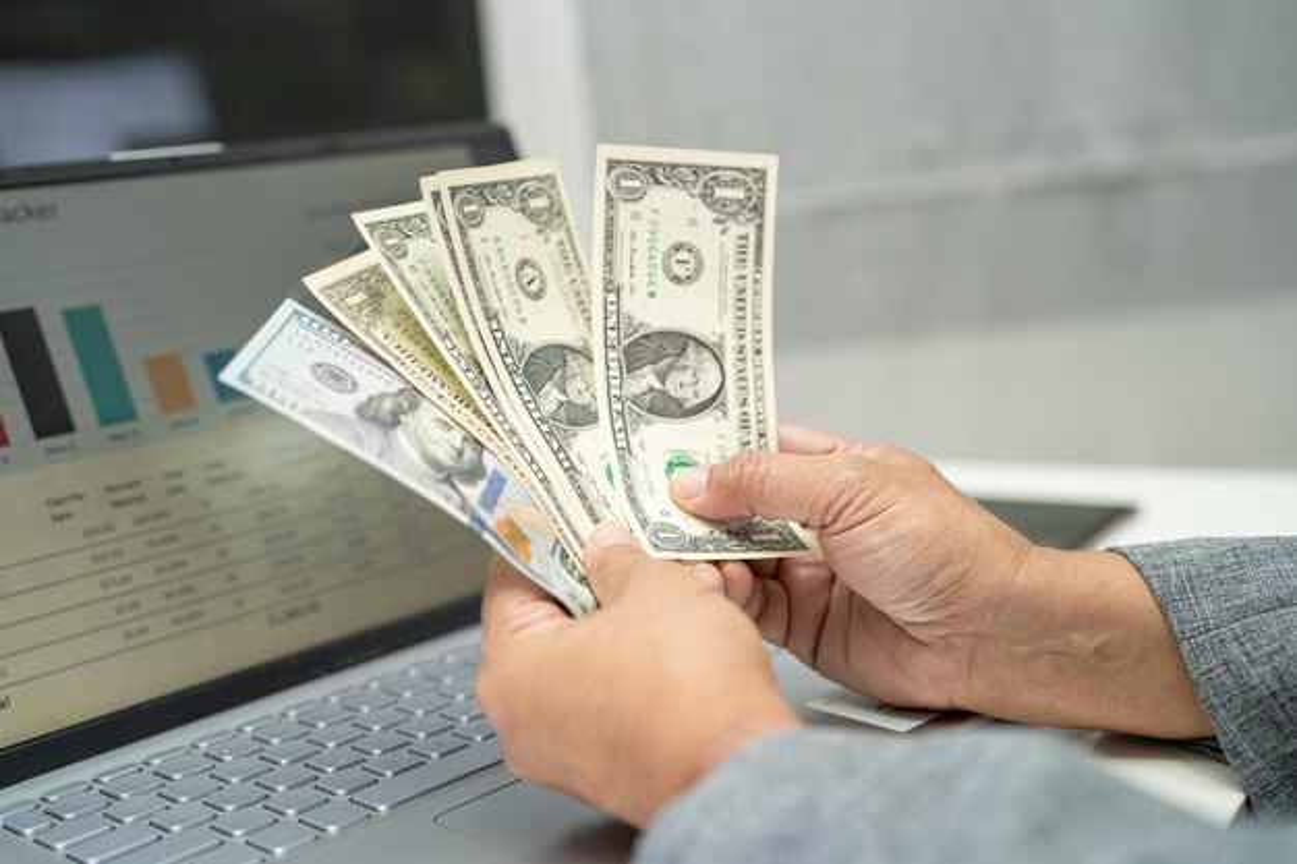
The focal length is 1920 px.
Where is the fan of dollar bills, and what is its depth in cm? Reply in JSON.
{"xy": [550, 353], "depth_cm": 72.7}
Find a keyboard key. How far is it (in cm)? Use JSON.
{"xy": [425, 778], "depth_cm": 67.6}
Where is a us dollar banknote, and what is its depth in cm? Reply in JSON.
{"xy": [684, 336], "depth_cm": 74.7}
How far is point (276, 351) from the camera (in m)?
0.66
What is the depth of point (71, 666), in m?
0.73
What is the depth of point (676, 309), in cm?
74.7
